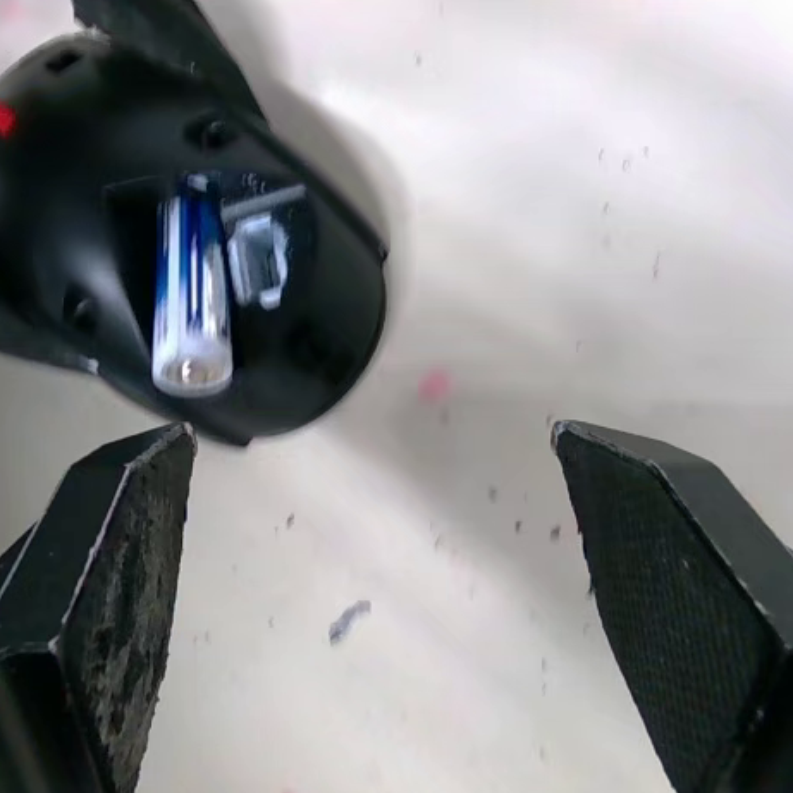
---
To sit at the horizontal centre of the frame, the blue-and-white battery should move right.
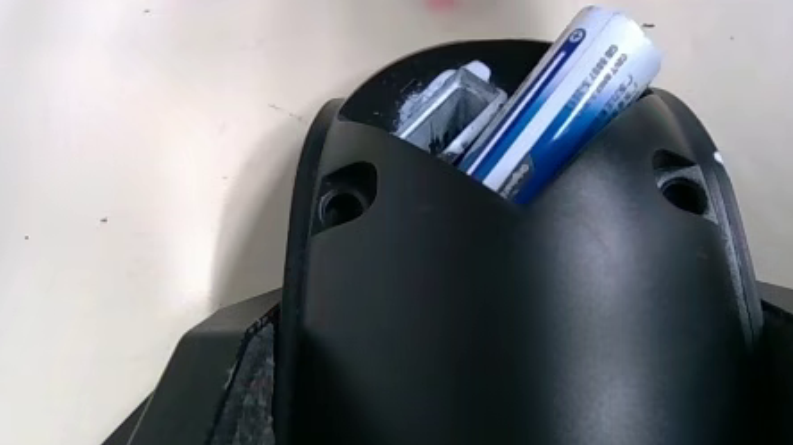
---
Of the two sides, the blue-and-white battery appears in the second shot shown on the right.
